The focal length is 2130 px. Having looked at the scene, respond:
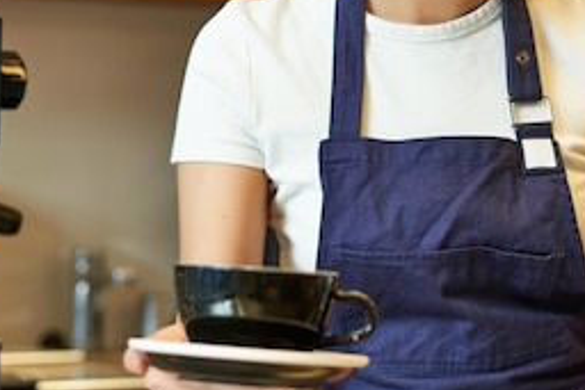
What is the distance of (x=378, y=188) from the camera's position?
2.19 metres

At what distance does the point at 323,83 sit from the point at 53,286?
84.4 inches

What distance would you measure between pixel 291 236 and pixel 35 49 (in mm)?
2074

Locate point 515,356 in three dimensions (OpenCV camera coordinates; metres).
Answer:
(0.23, 0.16, 2.17)

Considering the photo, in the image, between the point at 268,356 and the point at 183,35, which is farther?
the point at 183,35

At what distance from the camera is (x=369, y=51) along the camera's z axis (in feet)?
7.35

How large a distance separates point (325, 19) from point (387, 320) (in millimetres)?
330

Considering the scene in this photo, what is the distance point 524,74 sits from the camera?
2216mm

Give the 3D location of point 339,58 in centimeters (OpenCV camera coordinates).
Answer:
(5, -14, 222)

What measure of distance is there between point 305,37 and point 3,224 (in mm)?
788

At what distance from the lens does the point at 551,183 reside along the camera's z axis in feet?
7.16

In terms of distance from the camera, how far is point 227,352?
1543 millimetres

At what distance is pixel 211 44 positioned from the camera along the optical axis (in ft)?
7.34

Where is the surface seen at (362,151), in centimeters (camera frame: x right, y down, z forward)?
(7, -4, 219)

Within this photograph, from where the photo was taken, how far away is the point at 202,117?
2207 mm

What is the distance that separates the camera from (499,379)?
2.16m

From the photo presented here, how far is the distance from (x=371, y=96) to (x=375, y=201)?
4.7 inches

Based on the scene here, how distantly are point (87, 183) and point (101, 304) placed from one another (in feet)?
0.81

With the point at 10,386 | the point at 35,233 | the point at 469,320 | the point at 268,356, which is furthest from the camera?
the point at 35,233

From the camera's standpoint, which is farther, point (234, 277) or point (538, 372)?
point (538, 372)

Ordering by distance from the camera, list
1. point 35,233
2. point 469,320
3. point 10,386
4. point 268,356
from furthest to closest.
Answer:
1. point 35,233
2. point 10,386
3. point 469,320
4. point 268,356

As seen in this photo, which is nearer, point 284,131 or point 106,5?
point 284,131

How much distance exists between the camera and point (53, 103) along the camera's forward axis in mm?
4269
